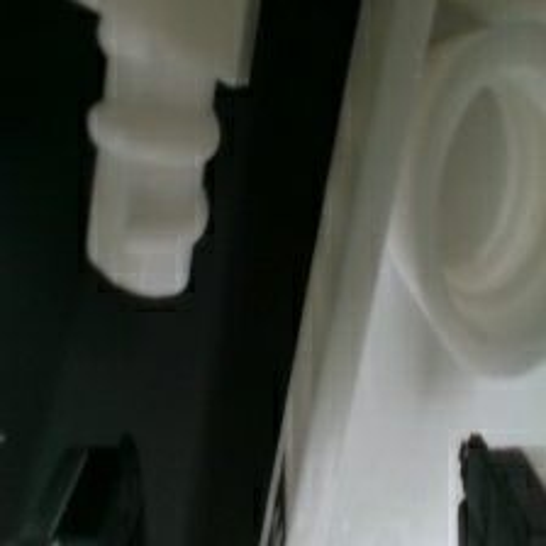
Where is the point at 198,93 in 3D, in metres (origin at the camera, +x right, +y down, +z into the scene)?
(-0.016, -0.020, 0.079)

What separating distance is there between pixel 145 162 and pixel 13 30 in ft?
0.145

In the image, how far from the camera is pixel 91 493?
0.071 m

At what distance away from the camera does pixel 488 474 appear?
75 mm

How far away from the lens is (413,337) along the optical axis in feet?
0.330

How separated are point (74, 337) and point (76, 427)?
1.5 cm

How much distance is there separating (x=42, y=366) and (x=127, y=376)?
0.074ft

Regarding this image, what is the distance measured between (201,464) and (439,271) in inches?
2.73

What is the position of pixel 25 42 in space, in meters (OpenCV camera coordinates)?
(-0.059, -0.030, 0.091)

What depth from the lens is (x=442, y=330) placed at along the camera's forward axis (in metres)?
0.098

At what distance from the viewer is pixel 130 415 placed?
10.5 centimetres

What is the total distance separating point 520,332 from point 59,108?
120 millimetres

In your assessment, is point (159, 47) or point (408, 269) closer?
point (159, 47)

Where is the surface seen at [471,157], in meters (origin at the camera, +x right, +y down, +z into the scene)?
(0.047, -0.015, 0.094)

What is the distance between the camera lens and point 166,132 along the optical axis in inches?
2.99

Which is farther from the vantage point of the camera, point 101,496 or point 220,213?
point 220,213

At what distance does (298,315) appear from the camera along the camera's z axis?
0.101 meters

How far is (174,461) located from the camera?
0.352 feet

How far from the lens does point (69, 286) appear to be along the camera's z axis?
10.0 cm

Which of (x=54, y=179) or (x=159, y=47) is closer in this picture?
(x=159, y=47)
